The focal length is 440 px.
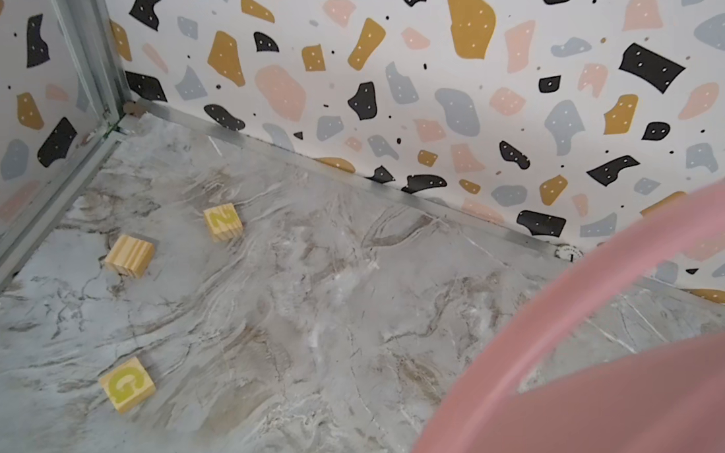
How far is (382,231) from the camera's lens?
490mm

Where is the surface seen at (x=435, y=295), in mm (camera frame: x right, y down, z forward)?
(76, 69, 454)

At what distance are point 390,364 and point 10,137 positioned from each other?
0.416 meters

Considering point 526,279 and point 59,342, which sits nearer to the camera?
point 59,342

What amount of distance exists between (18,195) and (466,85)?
1.519ft

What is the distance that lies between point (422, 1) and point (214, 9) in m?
0.202

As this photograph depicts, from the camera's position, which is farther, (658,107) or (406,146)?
(406,146)

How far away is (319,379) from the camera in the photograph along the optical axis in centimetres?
37.9

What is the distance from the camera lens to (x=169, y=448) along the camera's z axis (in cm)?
32.7

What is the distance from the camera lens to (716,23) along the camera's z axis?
0.364 meters

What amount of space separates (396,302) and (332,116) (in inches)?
8.26

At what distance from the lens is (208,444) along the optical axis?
1.092ft

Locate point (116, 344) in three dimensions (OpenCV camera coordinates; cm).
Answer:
(-20.5, 9.4, 36.6)

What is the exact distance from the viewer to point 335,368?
1.273ft

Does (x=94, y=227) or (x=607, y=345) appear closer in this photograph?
(x=94, y=227)

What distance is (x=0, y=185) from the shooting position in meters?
0.444

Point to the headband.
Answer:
(636,449)

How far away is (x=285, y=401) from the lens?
0.363 meters
